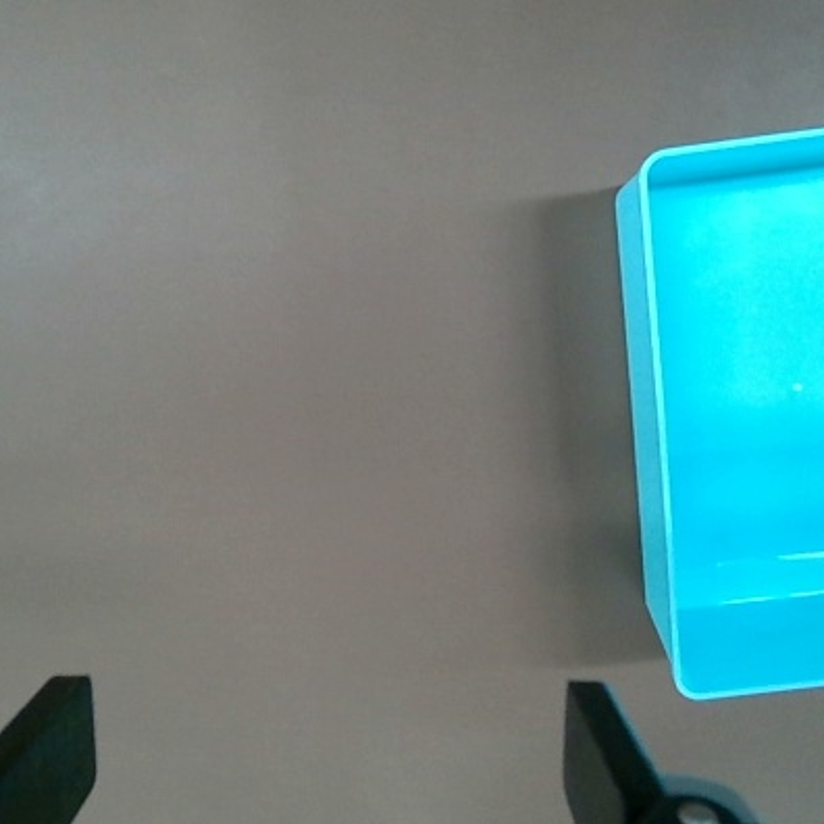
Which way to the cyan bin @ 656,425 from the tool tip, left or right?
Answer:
right
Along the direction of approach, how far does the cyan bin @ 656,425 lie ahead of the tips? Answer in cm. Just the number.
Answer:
29.3
